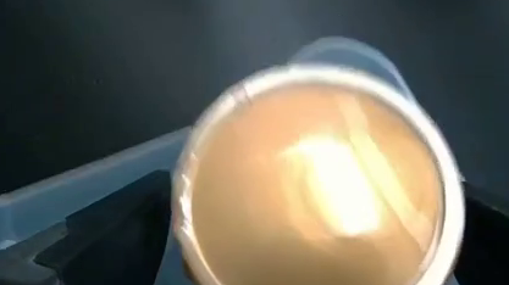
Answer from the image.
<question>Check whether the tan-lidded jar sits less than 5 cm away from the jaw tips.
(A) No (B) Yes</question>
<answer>B</answer>
